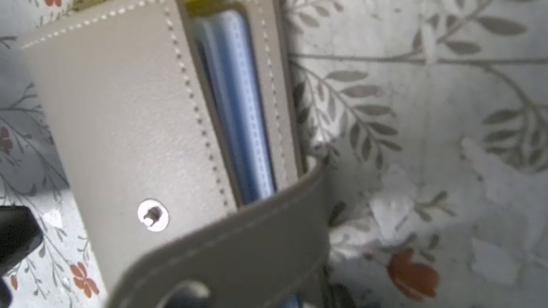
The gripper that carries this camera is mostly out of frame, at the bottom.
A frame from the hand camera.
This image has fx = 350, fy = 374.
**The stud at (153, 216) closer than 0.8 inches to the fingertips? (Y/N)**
N

